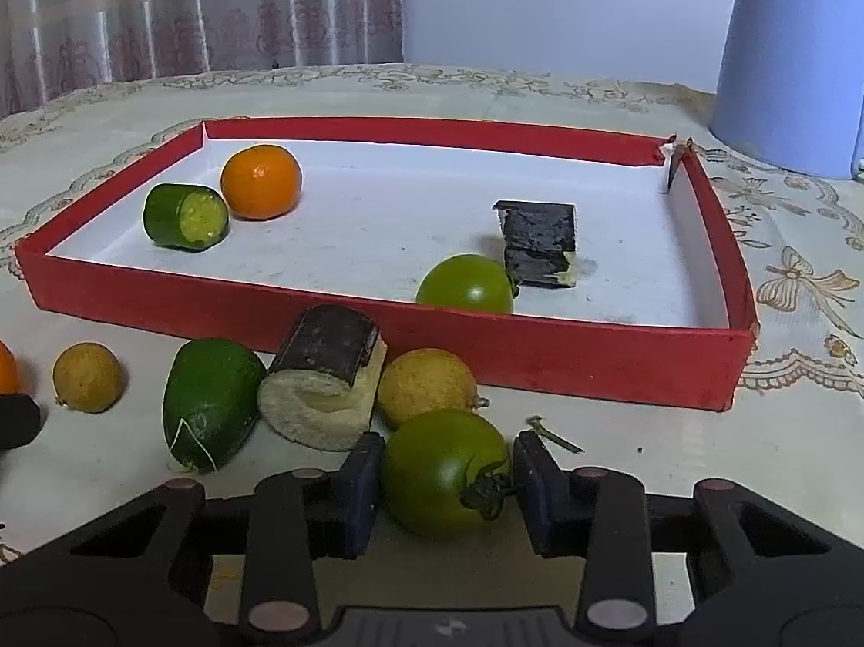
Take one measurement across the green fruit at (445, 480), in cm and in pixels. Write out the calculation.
Actual size ~ 3.4 cm
Edges: (445, 409), (445, 538)
Apparent size = 538 - 409 = 129 px
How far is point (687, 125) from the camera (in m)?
0.473
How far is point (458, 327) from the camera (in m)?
0.181
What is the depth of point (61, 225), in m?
0.247
